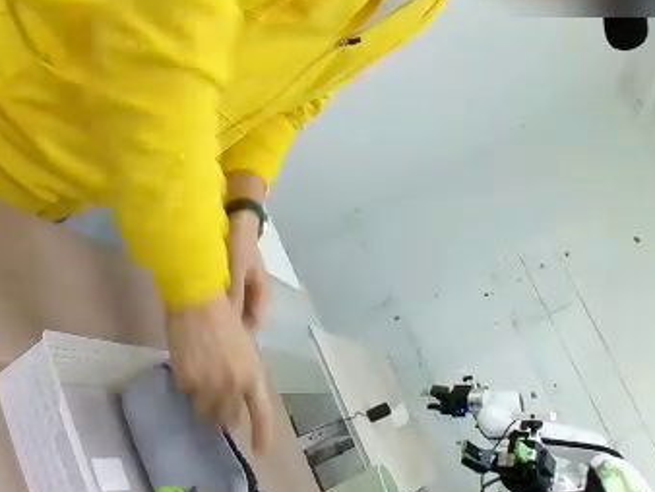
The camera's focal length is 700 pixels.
Range to the spot at pixel x=138, y=458? (Unit: metres)
0.72
Range to the spot at pixel x=357, y=254? (Unit: metres)
3.17
Range to the spot at pixel x=340, y=285? (Unit: metres)
3.14
Range to the spot at pixel x=518, y=92? (Unit: metres)
3.01
